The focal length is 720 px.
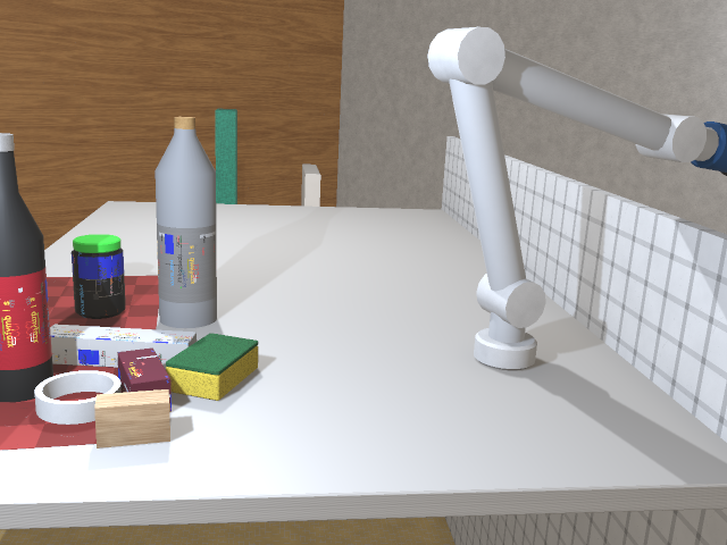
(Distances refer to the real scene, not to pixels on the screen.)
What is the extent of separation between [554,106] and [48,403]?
2.324ft

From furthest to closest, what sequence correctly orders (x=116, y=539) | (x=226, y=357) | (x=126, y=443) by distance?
(x=116, y=539)
(x=226, y=357)
(x=126, y=443)

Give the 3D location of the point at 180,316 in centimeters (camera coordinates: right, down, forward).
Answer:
(-27.7, 6.6, 107.9)

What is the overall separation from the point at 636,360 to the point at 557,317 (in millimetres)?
221

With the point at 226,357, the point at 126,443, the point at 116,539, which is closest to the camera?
the point at 126,443

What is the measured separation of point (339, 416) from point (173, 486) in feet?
0.721

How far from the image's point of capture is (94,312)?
3.596 feet

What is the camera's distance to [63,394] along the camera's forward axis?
0.846 meters

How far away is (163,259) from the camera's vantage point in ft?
3.499

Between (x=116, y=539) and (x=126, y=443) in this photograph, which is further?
(x=116, y=539)

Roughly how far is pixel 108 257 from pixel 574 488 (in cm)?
74.2

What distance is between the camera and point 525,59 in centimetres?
89.3

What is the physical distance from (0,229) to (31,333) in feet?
0.403

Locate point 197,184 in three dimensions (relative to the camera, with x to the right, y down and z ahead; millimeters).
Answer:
(-241, -127, 1034)

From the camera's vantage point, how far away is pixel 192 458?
72.5 cm

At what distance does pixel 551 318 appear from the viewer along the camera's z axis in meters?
1.216

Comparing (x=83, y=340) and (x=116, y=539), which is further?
(x=116, y=539)

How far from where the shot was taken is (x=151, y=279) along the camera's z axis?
132.1cm

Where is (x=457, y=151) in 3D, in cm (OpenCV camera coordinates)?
(26.4, -34.1, 202.1)

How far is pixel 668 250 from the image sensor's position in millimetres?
938

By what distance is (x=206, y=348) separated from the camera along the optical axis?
90.9 centimetres

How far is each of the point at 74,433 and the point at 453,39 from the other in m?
0.615
